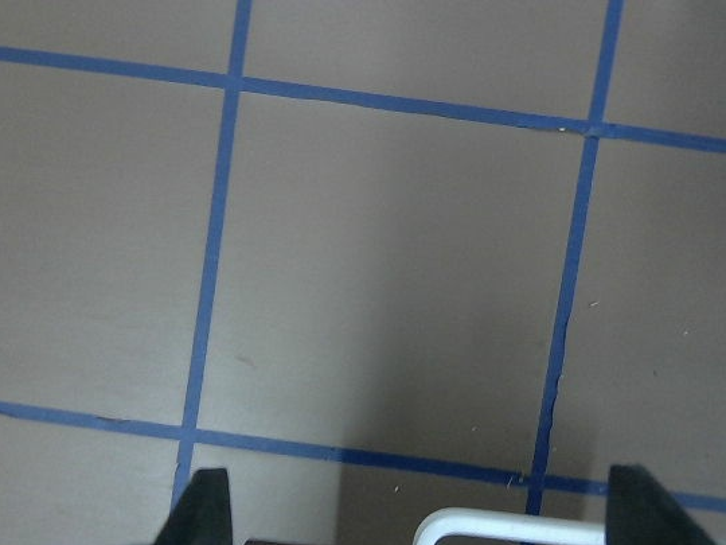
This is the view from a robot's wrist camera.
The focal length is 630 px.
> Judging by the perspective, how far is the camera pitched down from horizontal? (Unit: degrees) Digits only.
87
